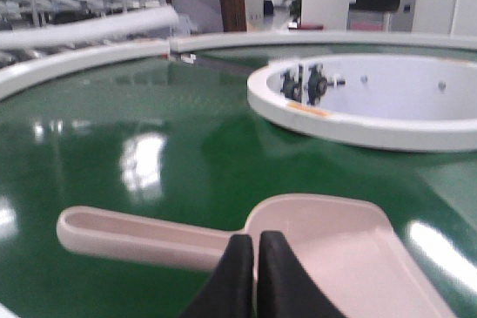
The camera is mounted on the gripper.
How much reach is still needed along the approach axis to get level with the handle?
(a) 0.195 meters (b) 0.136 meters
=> (b) 0.136 meters
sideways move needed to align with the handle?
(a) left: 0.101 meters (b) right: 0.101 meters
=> (a) left: 0.101 meters
